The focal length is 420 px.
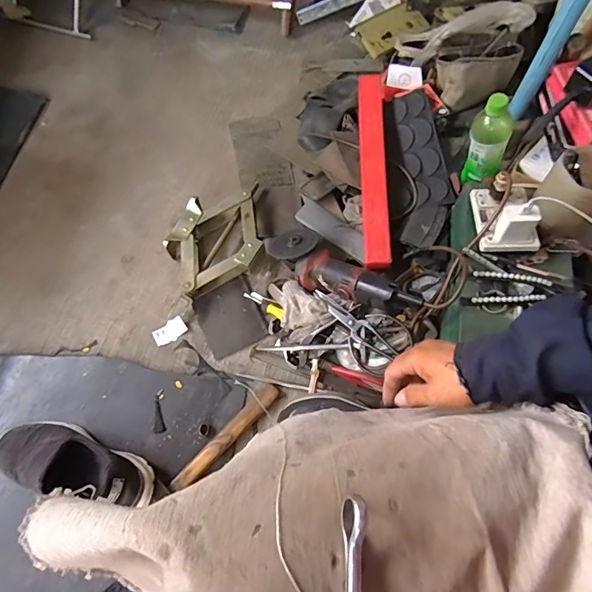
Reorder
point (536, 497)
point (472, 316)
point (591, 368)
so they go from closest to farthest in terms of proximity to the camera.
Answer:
point (536, 497) → point (591, 368) → point (472, 316)

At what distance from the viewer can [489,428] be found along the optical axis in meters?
0.35

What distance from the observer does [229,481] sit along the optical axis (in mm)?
311

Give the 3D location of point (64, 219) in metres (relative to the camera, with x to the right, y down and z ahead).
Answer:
(-0.462, -0.152, 0.838)

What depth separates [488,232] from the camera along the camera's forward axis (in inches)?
24.80

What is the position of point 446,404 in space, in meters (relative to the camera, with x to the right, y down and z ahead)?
(0.150, 0.108, 0.420)

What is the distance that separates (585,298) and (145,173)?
855mm

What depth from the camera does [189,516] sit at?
284 millimetres

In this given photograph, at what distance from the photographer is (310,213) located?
0.81 metres

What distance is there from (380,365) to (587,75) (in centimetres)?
51.6

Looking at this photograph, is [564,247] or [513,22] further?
[513,22]

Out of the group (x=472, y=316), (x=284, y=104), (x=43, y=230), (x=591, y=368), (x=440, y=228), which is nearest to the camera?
(x=591, y=368)

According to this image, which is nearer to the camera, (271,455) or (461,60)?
(271,455)

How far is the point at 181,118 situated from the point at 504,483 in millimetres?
939

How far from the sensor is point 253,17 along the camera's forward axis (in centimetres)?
101.2

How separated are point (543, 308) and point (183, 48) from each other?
1014 millimetres

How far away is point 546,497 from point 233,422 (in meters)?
0.48

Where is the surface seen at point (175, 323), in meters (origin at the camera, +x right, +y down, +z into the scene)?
(-0.219, 0.051, 0.767)

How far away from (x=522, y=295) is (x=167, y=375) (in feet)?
1.90

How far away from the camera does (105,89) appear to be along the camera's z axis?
38.08 inches

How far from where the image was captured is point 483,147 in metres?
0.69

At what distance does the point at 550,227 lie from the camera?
0.62m

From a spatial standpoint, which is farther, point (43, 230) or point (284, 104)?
point (284, 104)
